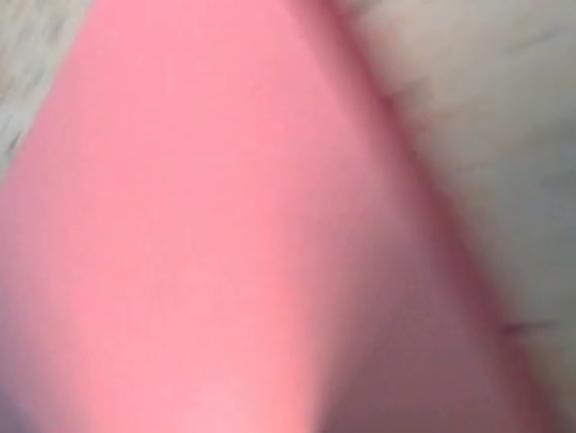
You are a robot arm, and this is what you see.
**Question:** Is the point at (270, 130) nearer than 6cm to the camera or not? (Y/N)
**Answer:** N

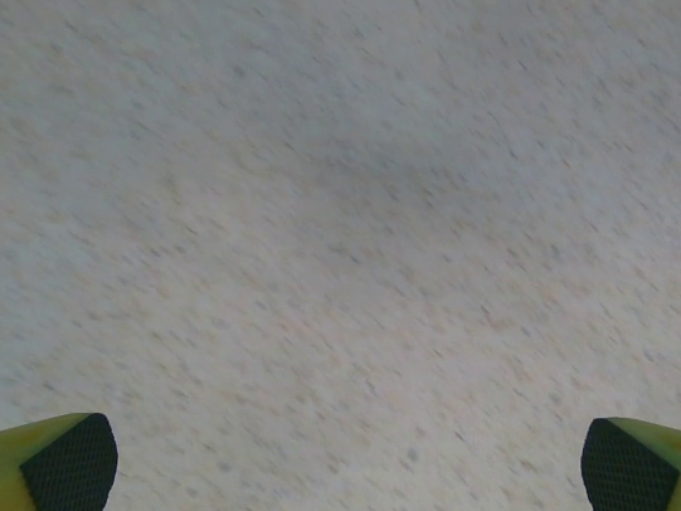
**Question:** Is the point at (404, 125) nearer than 14cm to the camera or not? (Y/N)
**Answer:** N

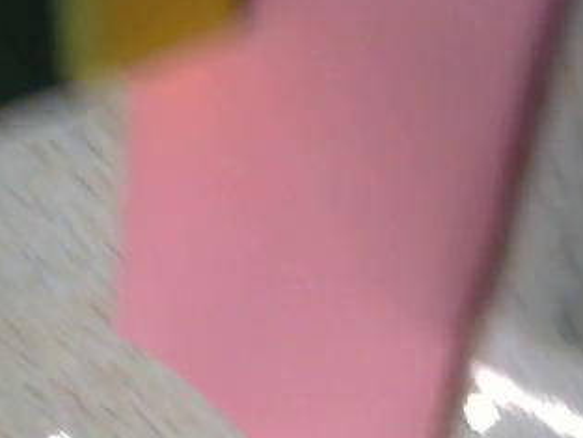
**Question:** Is the point at (131, 168) nearer than 30cm to the camera or not? (Y/N)
**Answer:** Y

